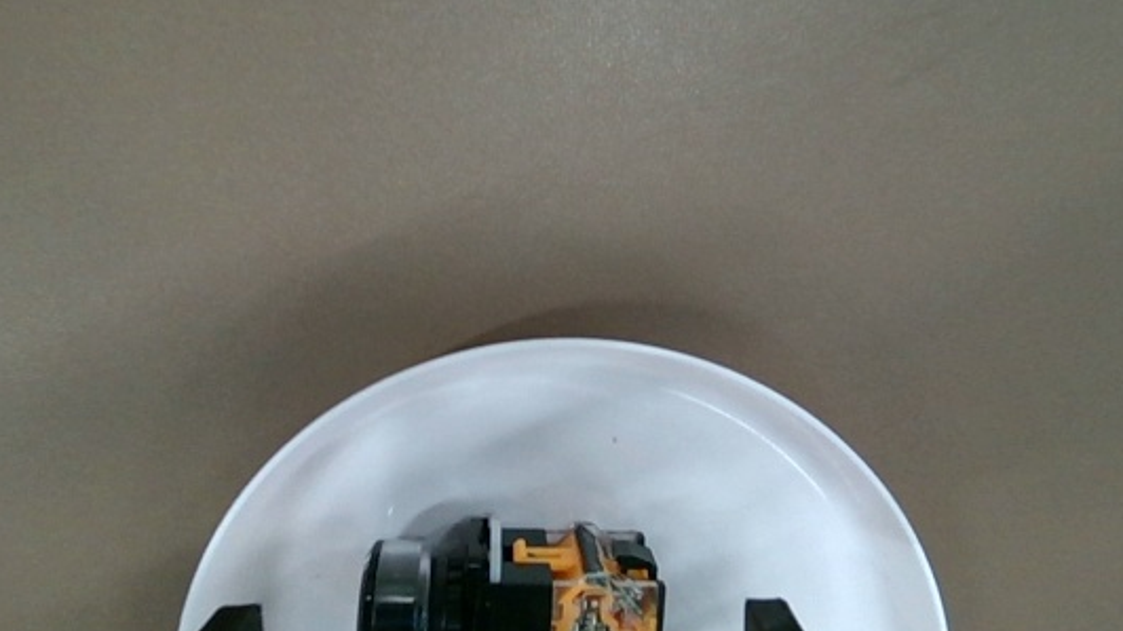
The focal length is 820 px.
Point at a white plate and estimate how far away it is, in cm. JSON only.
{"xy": [541, 433], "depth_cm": 19.6}
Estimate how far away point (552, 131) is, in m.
0.189
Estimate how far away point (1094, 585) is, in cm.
21.3
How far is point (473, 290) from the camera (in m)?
0.195
